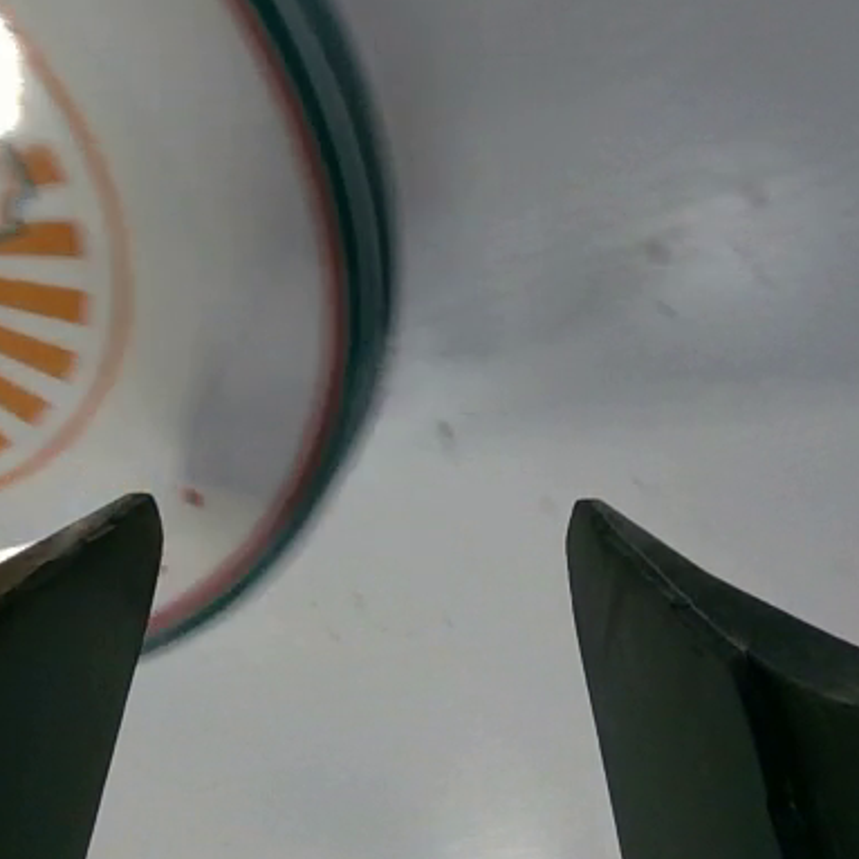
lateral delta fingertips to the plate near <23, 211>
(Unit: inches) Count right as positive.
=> -2.1
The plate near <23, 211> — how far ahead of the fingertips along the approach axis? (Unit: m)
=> 0.031
